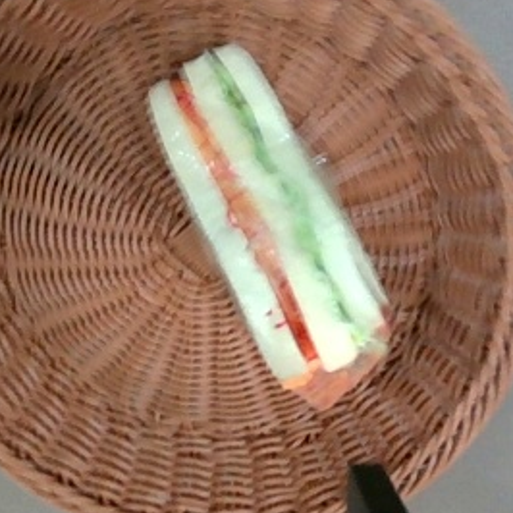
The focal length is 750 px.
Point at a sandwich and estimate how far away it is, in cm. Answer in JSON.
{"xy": [267, 220], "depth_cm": 27.3}
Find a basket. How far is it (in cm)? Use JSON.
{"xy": [6, 236], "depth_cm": 37.5}
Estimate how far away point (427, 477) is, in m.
0.341
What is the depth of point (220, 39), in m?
0.337
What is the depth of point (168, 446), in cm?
39.5
